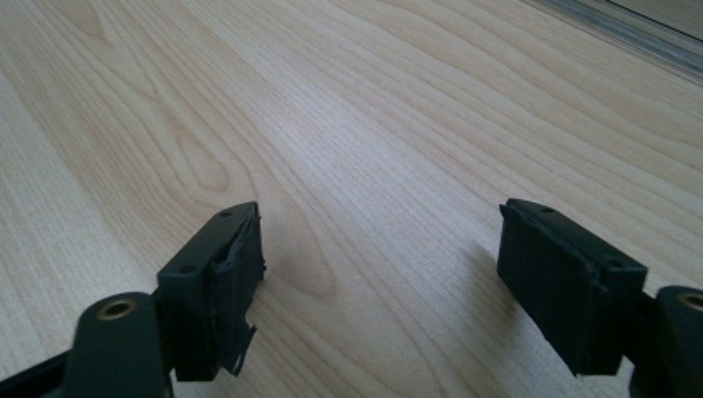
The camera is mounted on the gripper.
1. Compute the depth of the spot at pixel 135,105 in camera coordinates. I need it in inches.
5
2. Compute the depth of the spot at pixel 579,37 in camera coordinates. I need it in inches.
6
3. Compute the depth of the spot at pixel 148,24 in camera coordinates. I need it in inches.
6
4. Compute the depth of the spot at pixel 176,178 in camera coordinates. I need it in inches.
5
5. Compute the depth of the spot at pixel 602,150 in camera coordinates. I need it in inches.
5
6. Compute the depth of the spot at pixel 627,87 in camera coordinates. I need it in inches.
6
